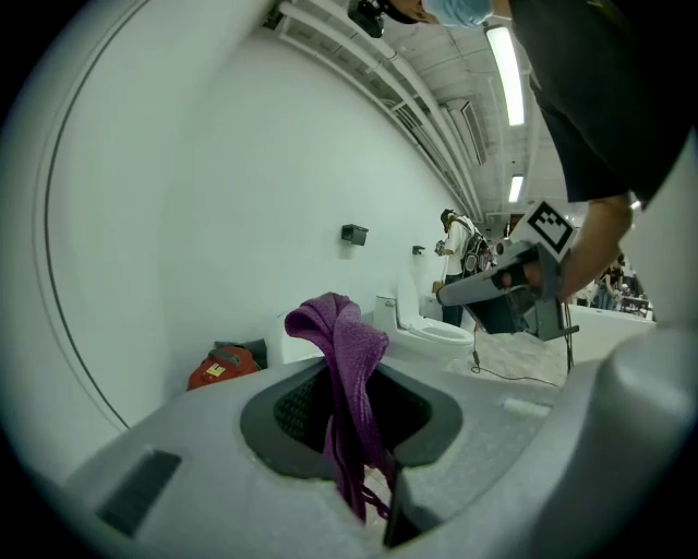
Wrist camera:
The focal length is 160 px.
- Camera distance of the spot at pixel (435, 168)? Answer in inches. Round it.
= 86
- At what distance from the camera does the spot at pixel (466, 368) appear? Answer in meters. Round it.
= 1.19
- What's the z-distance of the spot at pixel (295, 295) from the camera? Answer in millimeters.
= 995
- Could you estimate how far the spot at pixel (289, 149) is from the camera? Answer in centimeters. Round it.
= 82
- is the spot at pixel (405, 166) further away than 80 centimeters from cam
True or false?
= true
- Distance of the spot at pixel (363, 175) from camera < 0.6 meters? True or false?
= false
